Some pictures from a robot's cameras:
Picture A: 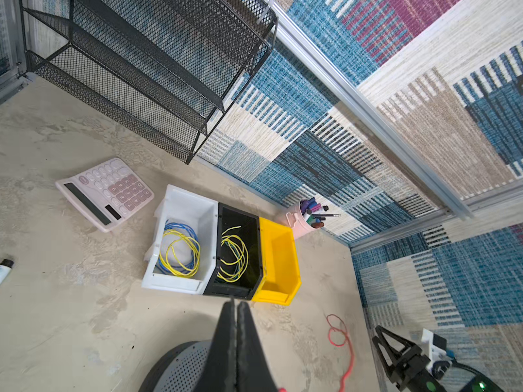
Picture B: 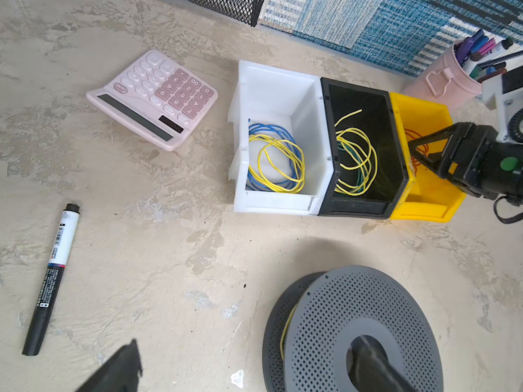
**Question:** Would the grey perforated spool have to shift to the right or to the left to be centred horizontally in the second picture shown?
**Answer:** left

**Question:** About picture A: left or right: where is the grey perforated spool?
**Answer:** left

